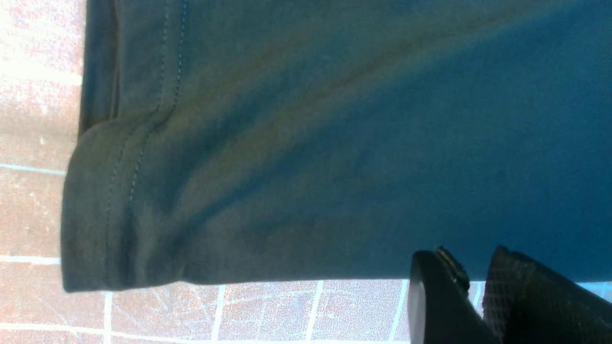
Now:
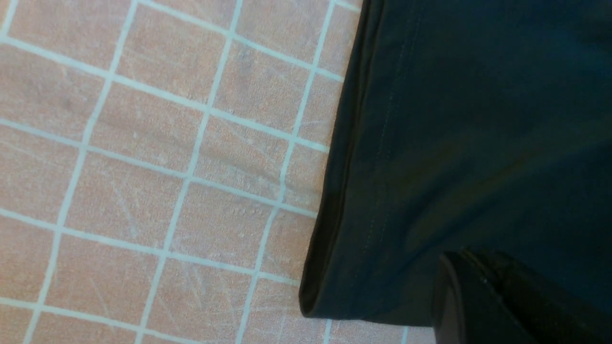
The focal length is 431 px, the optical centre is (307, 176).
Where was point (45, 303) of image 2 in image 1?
out of view
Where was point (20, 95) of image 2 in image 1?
out of view
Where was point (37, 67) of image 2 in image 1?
out of view
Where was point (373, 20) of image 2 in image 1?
out of view
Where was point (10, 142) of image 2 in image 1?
out of view
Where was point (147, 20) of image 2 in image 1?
out of view
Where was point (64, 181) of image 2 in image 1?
out of view
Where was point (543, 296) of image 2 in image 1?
on the gripper
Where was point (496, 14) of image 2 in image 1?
out of view
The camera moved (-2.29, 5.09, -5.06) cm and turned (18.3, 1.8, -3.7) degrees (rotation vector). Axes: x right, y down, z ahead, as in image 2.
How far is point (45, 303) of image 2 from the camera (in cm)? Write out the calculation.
In image 1: out of view, so can't triangulate
Depth by eye ≈ 20.2 cm
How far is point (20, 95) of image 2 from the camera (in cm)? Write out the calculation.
In image 1: out of view, so can't triangulate
Depth by eye ≈ 19.7 cm
